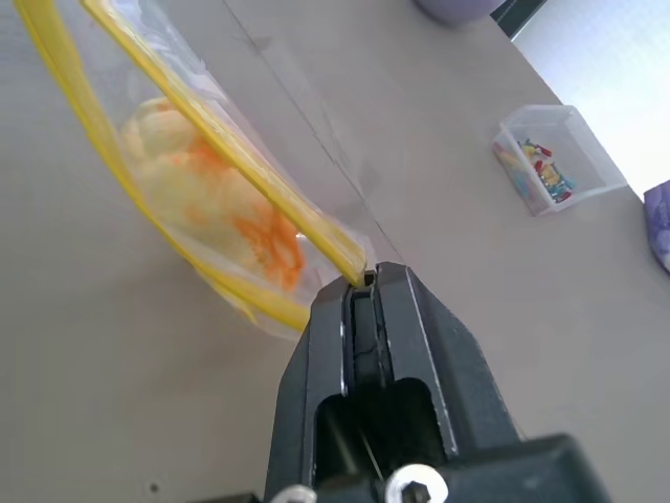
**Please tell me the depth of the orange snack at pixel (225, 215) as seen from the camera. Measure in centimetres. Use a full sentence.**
The z-distance from the camera to the orange snack at pixel (225, 215) is 13.6 cm.

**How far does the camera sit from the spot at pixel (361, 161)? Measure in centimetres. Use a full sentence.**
Along the camera's viewing axis, the spot at pixel (361, 161) is 33.7 cm out.

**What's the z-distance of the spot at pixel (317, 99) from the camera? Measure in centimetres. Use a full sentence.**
The camera sees the spot at pixel (317, 99) at a depth of 33.0 cm.

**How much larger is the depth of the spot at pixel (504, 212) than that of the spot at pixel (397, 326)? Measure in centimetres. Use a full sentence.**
From the camera, the spot at pixel (504, 212) is more distant than the spot at pixel (397, 326) by 34.4 cm.

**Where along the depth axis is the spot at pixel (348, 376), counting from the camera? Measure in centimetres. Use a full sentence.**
The distance from the camera to the spot at pixel (348, 376) is 6.6 cm.

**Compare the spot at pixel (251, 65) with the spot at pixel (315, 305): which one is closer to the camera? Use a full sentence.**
Of the spot at pixel (315, 305) and the spot at pixel (251, 65), the one nearer the lens is the spot at pixel (315, 305).

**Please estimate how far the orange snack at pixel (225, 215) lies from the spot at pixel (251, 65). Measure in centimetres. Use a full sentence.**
The Euclidean distance from the orange snack at pixel (225, 215) to the spot at pixel (251, 65) measures 20.0 cm.

